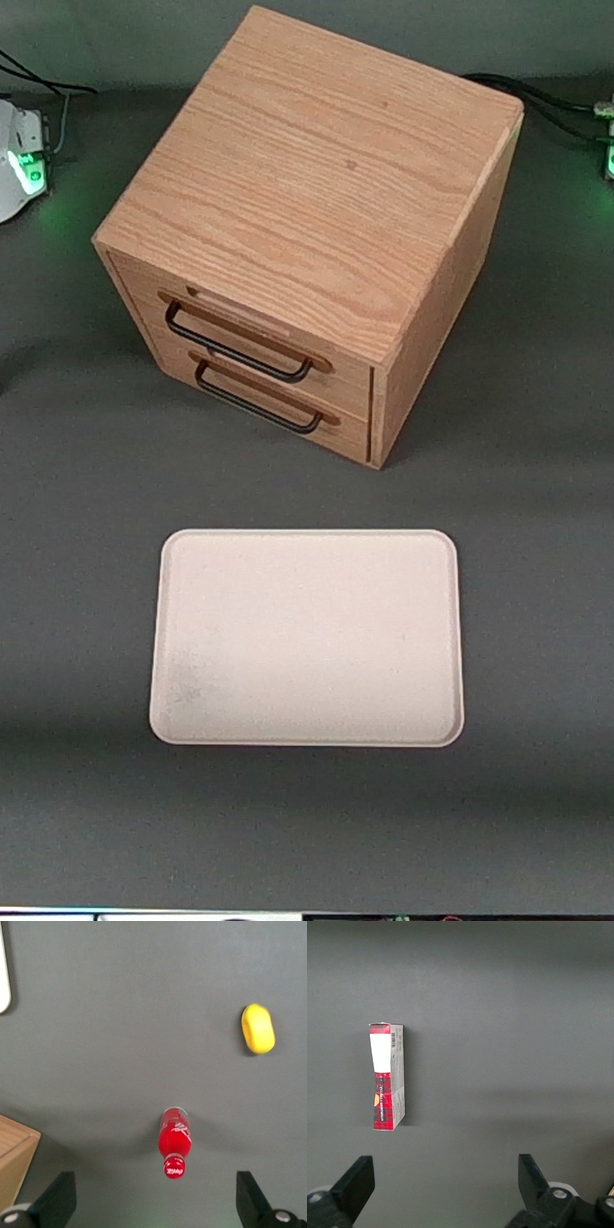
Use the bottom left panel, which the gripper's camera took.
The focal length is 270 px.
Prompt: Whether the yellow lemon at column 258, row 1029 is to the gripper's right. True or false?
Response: true

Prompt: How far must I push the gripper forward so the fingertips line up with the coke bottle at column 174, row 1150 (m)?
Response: 0.234

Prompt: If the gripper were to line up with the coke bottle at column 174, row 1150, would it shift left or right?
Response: right

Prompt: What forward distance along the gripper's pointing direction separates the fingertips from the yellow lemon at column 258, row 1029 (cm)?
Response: 30.8

